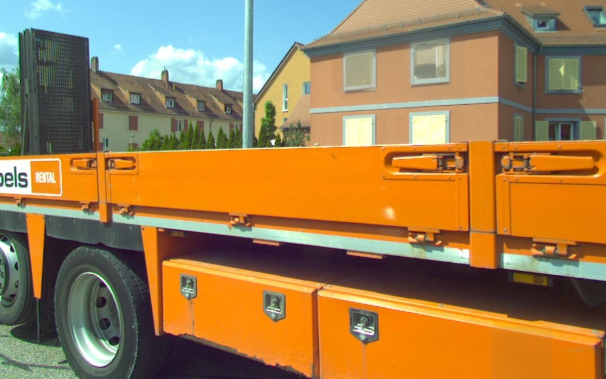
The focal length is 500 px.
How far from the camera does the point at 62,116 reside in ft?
21.4

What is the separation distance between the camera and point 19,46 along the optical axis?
20.3ft

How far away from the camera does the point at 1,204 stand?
3.72 meters

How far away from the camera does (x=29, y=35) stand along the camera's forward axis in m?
6.08

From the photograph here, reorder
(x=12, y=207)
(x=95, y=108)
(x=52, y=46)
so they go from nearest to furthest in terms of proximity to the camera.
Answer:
(x=12, y=207), (x=52, y=46), (x=95, y=108)

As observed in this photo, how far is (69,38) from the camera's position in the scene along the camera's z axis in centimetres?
651

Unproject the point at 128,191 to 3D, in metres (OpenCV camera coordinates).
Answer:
(-1.00, 0.01, 2.77)

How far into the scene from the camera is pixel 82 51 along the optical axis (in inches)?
264

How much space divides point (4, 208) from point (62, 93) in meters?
3.25

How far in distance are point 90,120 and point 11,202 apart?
12.1 ft

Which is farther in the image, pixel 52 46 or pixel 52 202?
pixel 52 46

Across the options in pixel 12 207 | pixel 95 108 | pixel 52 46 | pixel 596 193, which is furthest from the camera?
pixel 95 108

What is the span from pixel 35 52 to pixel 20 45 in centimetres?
27

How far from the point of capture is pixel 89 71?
22.1 feet

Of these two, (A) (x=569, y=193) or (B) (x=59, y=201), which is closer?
(A) (x=569, y=193)

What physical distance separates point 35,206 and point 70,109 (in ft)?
11.7

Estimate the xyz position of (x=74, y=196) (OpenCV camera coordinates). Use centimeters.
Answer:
(-146, 5, 306)

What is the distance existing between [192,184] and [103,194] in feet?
2.43

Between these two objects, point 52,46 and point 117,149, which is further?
point 52,46

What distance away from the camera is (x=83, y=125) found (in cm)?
678

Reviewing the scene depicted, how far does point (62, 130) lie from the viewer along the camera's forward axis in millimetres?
6491

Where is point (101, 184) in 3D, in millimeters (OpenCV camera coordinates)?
(-1212, -21, 2901)

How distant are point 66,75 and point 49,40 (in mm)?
496
